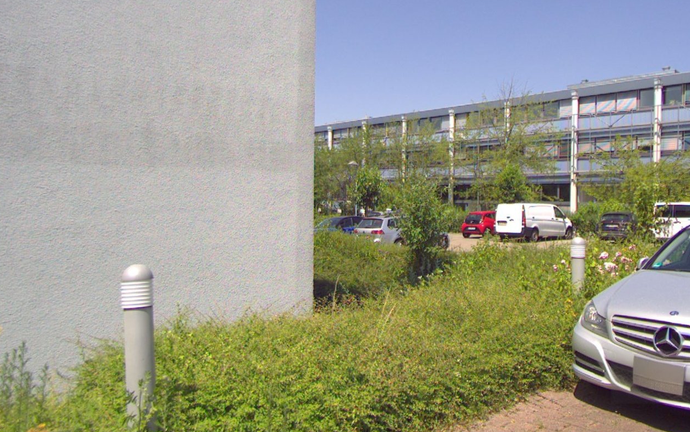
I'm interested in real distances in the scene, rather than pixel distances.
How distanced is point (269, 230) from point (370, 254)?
9.38 meters

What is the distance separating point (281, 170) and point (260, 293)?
175 centimetres

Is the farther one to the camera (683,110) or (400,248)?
(683,110)

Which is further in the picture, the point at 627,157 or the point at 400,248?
the point at 627,157

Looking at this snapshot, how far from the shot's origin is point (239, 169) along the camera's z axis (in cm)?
769

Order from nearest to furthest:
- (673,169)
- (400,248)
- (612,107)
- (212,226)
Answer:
1. (212,226)
2. (400,248)
3. (673,169)
4. (612,107)

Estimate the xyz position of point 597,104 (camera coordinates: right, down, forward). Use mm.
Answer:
(19062, -8094, 40106)

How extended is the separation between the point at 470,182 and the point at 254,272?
111ft

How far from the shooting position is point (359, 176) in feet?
72.8

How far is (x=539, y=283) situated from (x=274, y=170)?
3.99 metres

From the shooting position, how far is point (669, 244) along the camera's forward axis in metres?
5.65

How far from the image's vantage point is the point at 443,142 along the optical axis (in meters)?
48.1

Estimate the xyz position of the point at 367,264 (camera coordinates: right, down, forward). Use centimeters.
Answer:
(70, 143, 1660)

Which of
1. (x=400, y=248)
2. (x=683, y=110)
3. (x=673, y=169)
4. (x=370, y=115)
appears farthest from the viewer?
(x=370, y=115)

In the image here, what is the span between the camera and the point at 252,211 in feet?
25.7

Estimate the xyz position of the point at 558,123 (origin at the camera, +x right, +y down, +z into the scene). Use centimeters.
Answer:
(1695, -706, 4238)

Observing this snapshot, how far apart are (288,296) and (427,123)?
41490 mm

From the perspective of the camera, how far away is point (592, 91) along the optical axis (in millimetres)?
40393

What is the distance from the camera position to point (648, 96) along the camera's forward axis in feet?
131

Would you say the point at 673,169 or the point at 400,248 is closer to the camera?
the point at 400,248

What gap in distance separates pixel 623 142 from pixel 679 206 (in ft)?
37.2

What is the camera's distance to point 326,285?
16.3m

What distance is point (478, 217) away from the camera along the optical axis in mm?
29737
